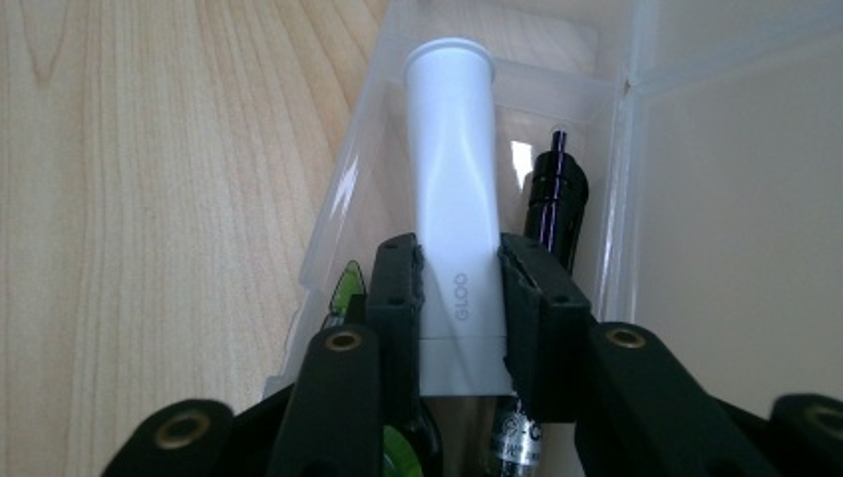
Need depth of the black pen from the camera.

0.119 meters.

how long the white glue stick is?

0.075 meters.

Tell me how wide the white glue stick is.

0.016 meters.

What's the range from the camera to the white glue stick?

0.090 meters.

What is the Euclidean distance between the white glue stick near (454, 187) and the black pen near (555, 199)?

0.042 meters.

